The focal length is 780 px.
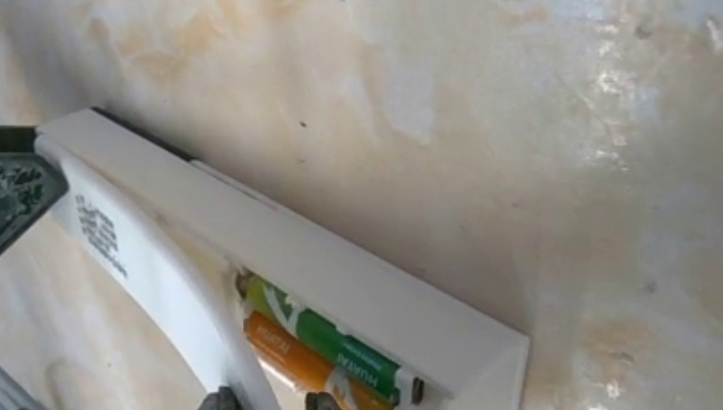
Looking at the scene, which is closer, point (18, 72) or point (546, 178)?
point (546, 178)

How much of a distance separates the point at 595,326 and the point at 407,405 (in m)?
0.04

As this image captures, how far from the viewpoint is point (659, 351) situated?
123 mm

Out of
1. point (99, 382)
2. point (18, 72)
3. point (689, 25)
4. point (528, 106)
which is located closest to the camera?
point (689, 25)

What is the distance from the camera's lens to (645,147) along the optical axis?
112 millimetres

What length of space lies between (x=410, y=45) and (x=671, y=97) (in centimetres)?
4.5

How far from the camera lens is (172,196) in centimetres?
18.2

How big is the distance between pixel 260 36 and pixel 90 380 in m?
0.26

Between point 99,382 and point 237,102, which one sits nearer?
point 237,102

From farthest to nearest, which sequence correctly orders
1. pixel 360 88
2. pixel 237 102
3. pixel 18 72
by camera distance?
pixel 18 72, pixel 237 102, pixel 360 88

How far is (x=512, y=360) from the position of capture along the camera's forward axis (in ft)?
0.46

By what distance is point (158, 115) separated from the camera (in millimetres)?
207

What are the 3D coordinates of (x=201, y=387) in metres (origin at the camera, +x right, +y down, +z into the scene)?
(-0.057, 0.064, 0.264)

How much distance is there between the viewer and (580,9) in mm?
112

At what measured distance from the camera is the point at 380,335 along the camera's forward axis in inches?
5.54

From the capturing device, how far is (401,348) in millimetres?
138

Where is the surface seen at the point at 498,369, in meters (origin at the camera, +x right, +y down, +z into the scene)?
(0.024, 0.029, 0.138)

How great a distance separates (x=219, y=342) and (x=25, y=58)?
159 millimetres

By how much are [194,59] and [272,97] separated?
0.091 ft

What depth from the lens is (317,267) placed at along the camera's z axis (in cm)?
15.9

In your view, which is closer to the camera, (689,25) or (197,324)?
(689,25)

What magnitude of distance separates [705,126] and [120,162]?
140mm

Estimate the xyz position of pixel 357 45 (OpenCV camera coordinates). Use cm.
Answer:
(-0.1, -2.8, 14.5)
